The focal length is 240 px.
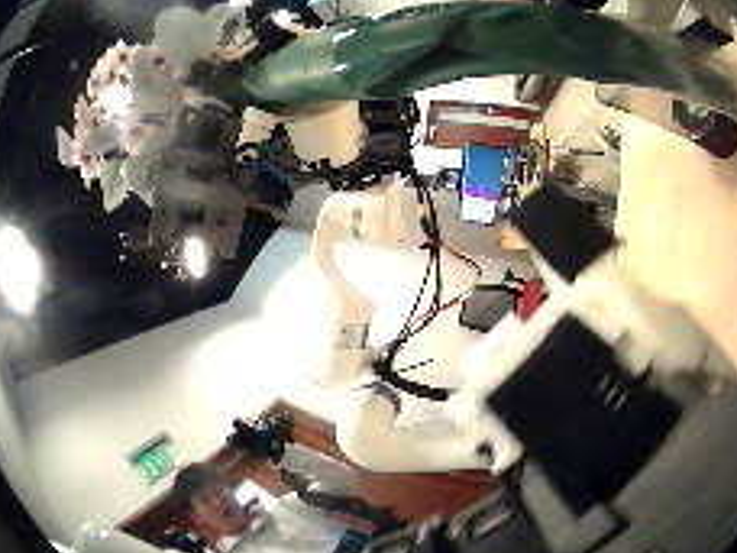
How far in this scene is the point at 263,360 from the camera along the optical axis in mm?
2087

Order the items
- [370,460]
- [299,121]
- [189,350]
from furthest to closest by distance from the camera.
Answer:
1. [189,350]
2. [370,460]
3. [299,121]

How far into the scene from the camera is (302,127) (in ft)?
0.45

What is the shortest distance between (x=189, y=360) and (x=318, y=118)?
8.446 ft

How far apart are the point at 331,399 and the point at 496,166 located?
7.231 feet

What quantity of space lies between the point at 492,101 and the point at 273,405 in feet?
15.79

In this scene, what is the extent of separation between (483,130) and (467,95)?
2.184 ft

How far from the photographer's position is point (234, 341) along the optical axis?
2.26m

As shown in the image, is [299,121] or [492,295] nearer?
[299,121]

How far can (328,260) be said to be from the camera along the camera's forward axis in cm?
39.5

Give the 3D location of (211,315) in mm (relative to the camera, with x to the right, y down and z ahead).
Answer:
(-1792, 473, 2540)

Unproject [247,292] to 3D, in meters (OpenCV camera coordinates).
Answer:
(-1.456, 0.214, 2.796)

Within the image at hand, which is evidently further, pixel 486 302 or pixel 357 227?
pixel 486 302

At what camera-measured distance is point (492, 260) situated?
2.57m

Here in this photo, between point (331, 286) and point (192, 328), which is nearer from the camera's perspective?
point (331, 286)

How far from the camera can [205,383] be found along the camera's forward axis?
5.738 feet

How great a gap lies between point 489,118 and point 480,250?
2418 mm

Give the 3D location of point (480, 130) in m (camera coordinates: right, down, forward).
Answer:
(1.799, -2.353, 3.285)

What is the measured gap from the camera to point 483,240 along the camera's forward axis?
2503 mm

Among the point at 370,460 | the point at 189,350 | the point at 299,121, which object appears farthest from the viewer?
the point at 189,350

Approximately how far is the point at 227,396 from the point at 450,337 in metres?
1.95

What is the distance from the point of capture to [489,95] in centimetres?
297.0

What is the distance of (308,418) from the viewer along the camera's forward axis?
63.52 inches
